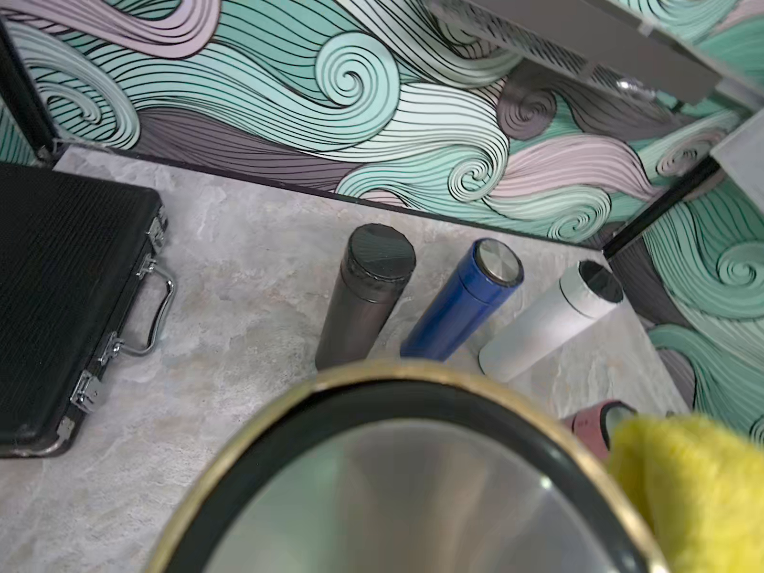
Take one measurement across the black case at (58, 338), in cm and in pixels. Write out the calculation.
Physical span ≈ 31.1 cm
Endpoints: (58, 173), (58, 453)
Span in the image = 453 - 173 = 280 px
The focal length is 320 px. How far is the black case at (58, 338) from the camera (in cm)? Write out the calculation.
Distance = focal length * physical span / span in the image = 320 * 31.1 / 280 = 35.5 cm
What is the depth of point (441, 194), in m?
0.706
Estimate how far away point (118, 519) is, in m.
0.299
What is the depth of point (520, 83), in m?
0.546
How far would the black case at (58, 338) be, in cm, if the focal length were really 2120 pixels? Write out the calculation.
Distance = focal length * physical span / span in the image = 2120 * 31.1 / 280 = 235.5 cm
